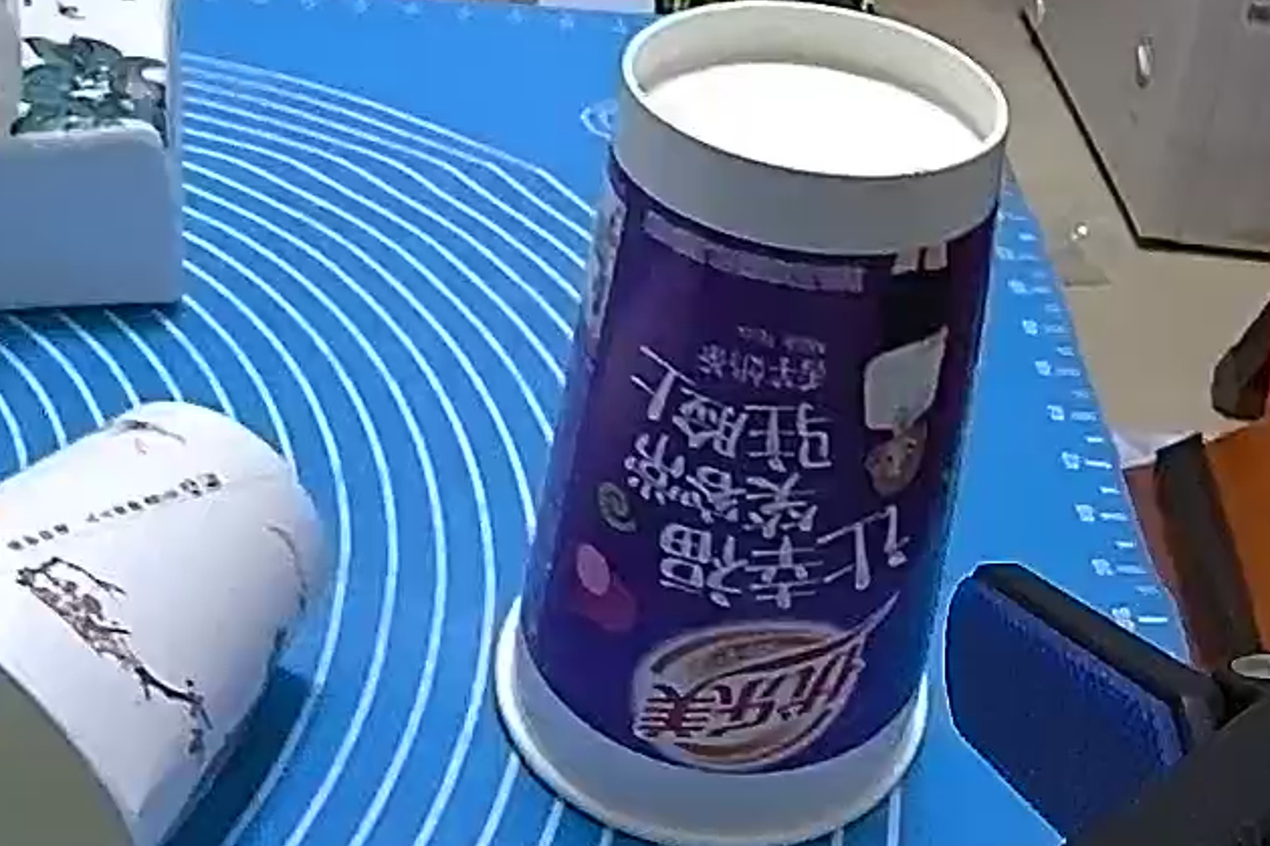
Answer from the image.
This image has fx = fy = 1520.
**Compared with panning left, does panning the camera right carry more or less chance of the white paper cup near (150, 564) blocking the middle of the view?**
Less

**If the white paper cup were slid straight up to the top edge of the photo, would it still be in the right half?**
No

